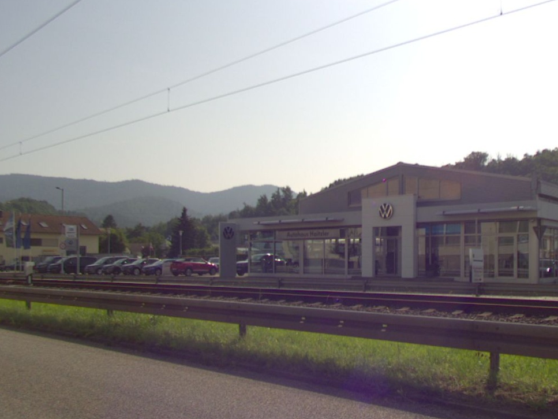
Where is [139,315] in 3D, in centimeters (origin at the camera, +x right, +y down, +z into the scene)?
(-267, 202, 1148)

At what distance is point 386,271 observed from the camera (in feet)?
114

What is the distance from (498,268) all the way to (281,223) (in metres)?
14.1

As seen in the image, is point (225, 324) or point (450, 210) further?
point (450, 210)

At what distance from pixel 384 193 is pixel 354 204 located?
2.65 metres

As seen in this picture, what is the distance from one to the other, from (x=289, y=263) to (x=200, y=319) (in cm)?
3085

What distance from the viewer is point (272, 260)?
40.1 meters

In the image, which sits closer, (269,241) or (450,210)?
(450,210)

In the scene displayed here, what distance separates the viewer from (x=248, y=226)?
40547 millimetres

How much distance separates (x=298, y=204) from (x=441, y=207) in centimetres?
1134

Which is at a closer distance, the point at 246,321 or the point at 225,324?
the point at 246,321

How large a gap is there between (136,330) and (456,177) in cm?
2451

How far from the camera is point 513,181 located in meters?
28.4

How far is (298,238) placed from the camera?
3817cm

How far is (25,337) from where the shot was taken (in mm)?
11216

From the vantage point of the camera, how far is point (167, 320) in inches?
428

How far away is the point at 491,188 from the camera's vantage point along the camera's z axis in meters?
29.2

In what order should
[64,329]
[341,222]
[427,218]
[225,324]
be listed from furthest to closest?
1. [341,222]
2. [427,218]
3. [64,329]
4. [225,324]

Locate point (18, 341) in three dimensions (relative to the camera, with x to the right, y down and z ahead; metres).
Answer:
(-4.58, 2.29, 10.77)

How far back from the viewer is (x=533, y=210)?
26.3 meters

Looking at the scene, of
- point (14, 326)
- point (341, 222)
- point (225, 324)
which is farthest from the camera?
point (341, 222)

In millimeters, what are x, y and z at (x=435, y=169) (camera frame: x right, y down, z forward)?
(8763, -2214, 31548)

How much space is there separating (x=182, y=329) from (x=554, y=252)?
2525 cm
